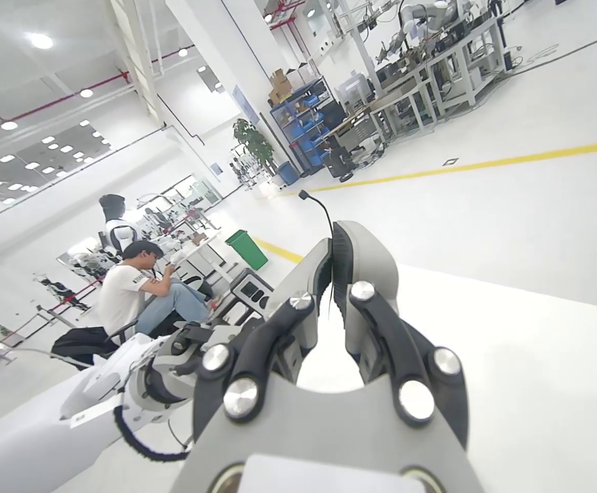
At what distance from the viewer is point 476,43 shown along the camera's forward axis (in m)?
2.770

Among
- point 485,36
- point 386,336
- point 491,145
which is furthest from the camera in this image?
point 485,36

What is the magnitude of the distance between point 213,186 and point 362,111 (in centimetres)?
444.3

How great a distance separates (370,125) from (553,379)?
4367mm

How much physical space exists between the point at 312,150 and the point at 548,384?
16.986 feet

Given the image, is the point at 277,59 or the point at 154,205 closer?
the point at 277,59

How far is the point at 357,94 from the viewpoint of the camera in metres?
3.669

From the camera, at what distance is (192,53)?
5.864 m

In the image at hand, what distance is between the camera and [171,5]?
4.258 metres

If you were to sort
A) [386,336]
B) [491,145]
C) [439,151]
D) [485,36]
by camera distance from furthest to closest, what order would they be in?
[485,36] > [439,151] > [491,145] > [386,336]

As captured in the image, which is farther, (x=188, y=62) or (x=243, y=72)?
(x=188, y=62)

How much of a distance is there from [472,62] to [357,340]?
4348mm

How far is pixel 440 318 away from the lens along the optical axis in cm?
37.2

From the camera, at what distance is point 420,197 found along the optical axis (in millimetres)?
1940

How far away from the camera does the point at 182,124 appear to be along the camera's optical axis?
20.158ft

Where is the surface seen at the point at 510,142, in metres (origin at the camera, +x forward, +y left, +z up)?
(1.706, -1.840, 0.906)

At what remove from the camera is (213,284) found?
315.9 cm

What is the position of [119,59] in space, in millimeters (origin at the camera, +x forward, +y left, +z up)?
(5334, 3737, 4011)

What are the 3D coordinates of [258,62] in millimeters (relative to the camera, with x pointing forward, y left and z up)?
(4537, 757, 3645)

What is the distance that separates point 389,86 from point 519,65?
6.061 ft

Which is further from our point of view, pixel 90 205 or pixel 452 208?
pixel 90 205

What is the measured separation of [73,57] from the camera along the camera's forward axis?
15.187ft

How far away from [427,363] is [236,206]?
6302 millimetres
